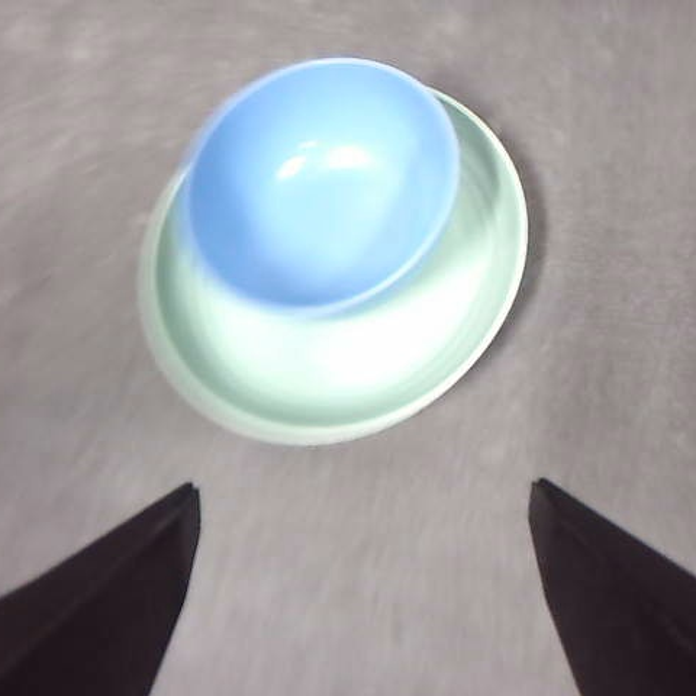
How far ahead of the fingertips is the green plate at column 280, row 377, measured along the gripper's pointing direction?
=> Roughly 20.9 cm ahead of the tips.
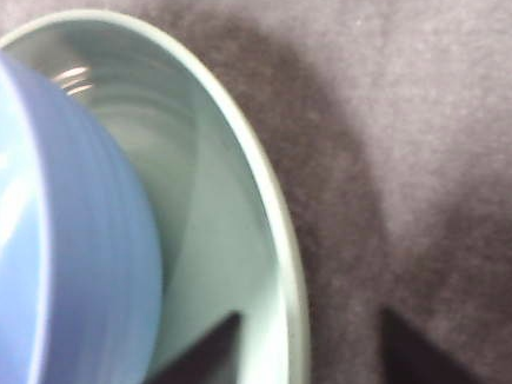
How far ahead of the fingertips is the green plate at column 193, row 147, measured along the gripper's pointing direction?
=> Roughly 6.0 cm ahead of the tips.
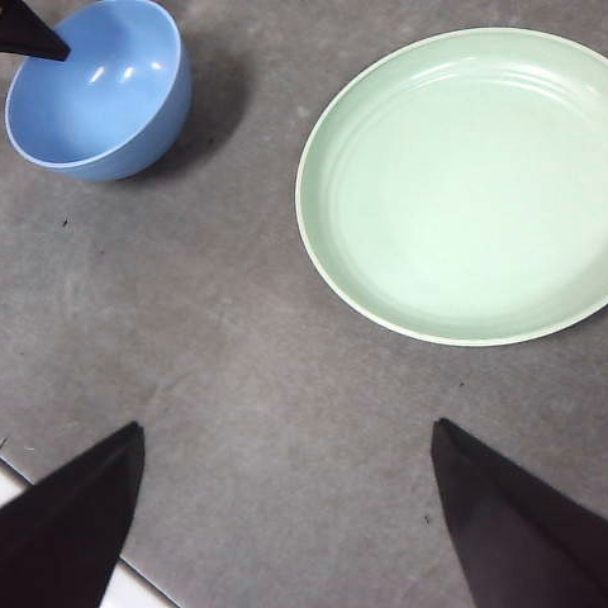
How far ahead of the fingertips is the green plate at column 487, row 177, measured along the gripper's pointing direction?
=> Roughly 23.9 cm ahead of the tips.
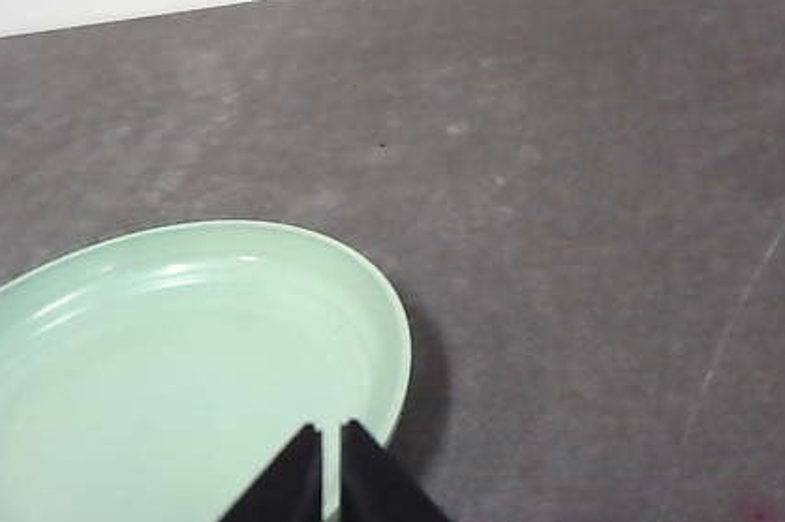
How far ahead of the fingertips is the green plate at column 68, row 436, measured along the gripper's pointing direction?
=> Roughly 15.9 cm ahead of the tips.
